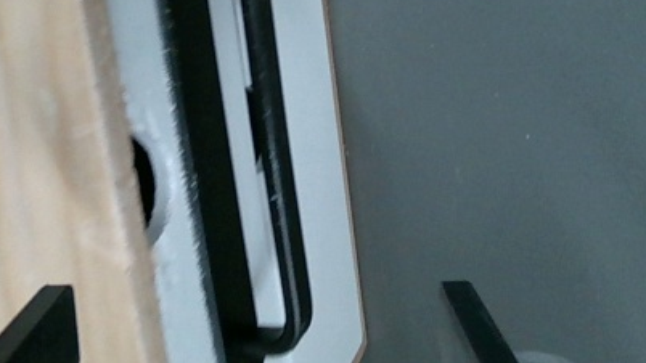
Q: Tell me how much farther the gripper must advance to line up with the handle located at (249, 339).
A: approx. 8.3 cm
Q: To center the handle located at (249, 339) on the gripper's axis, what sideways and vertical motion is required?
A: left by 1.0 cm; down by 4.7 cm
